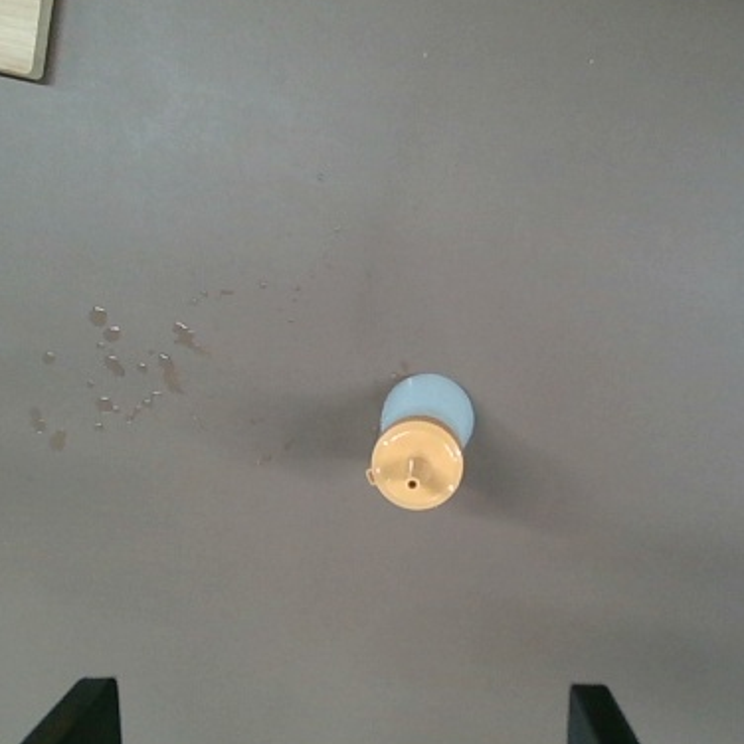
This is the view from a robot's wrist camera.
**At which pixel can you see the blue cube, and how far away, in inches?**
blue cube not found

**Where in the image do you see the bottle, and how far from the camera (in inches)?**
(x=420, y=446), 17.2 in

